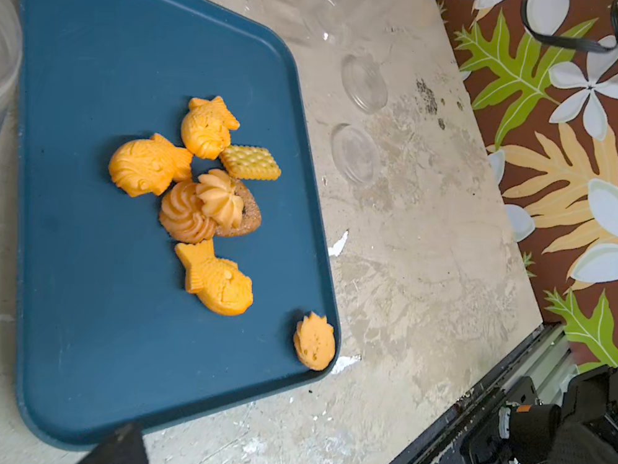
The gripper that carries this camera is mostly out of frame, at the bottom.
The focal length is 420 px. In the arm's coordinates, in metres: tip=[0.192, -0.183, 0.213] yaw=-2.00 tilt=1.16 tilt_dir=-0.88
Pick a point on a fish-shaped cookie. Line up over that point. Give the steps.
Fish-shaped cookie: at (217, 283)
Spot straight below the gripper: (83, 454)
Error right in the picture ≈ 0.052 m
Error up in the picture ≈ 0.096 m
Picture right, in the arm's axes = (cos(yaw), sin(yaw)) = (cos(-2.00), sin(-2.00)) = (-0.416, -0.909)
Picture up, in the arm's axes = (-sin(yaw), cos(yaw)) = (0.909, -0.416)
Move = error right · picture right + error up · picture up = 0.052 · (-0.416, -0.909) + 0.096 · (0.909, -0.416) = (0.066, -0.087) m
Target = tip + move = (0.192, -0.183) + (0.066, -0.087) = (0.258, -0.270) m
Distance to move = √(0.066² + (-0.087)²) = 0.109 m
Lined up already (within 0.02 m)? 0.109 ≥ 0.02, so no
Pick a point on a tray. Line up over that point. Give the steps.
Tray: at (126, 352)
Spot straight below the gripper: (83, 454)
Error right in the picture ≈ 0.009 m
Error up in the picture ≈ 0.050 m
Picture right, in the arm's axes = (cos(yaw), sin(yaw)) = (cos(-2.00), sin(-2.00)) = (-0.416, -0.909)
Picture up, in the arm's axes = (-sin(yaw), cos(yaw)) = (0.909, -0.416)
Move = error right · picture right + error up · picture up = 0.009 · (-0.416, -0.909) + 0.050 · (0.909, -0.416) = (0.042, -0.029) m
Target = tip + move = (0.192, -0.183) + (0.042, -0.029) = (0.234, -0.212) m
Distance to move = √(0.042² + (-0.029)²) = 0.051 m
Lined up already (within 0.02 m)? 0.051 ≥ 0.02, so no
